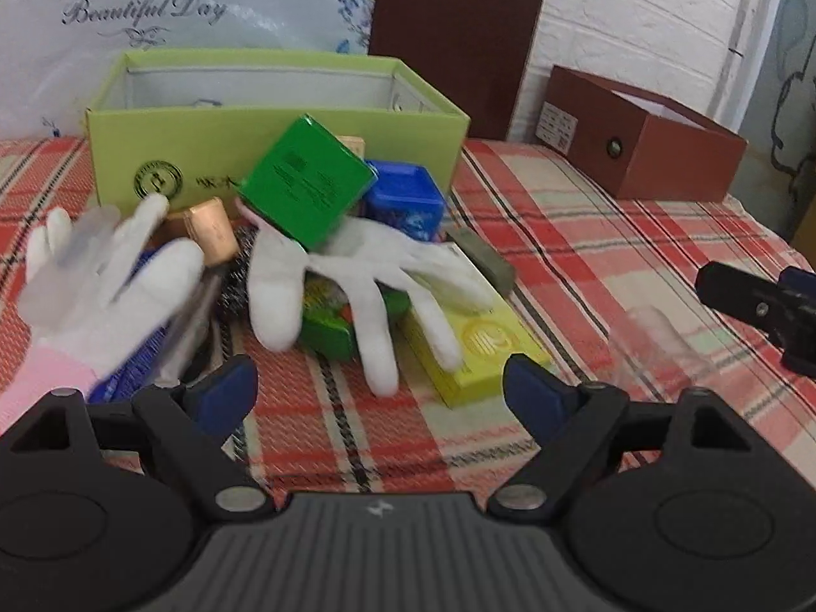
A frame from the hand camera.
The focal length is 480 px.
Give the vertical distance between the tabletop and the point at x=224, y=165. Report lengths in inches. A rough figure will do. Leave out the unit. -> 2
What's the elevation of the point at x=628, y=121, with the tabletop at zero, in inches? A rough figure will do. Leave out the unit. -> 4
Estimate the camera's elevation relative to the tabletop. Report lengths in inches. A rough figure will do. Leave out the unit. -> 8
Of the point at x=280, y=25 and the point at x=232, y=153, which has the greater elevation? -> point at x=280, y=25
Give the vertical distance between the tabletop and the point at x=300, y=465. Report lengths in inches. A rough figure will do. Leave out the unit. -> 0
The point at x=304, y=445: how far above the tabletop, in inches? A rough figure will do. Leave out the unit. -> 0
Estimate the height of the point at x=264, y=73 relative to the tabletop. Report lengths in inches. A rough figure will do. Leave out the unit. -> 3
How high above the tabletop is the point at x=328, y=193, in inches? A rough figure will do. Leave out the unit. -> 2
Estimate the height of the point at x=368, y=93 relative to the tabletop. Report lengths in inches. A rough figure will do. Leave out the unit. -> 2
